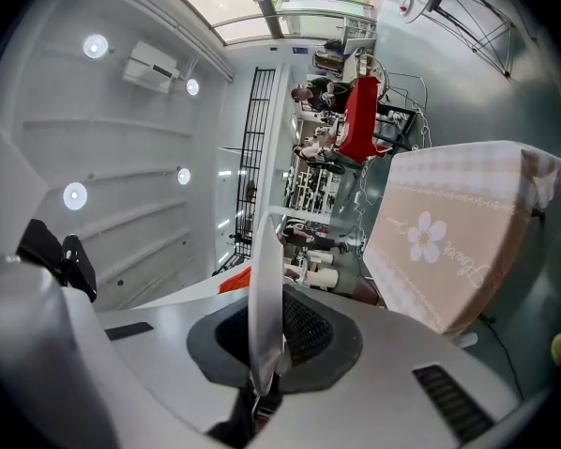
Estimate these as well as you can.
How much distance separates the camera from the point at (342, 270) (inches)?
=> 105.6 in
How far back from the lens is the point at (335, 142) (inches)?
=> 61.4 in
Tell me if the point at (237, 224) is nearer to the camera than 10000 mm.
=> yes
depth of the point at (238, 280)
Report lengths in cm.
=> 13.7 cm
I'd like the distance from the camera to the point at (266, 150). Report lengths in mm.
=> 4352 mm
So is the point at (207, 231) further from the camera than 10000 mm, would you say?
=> no
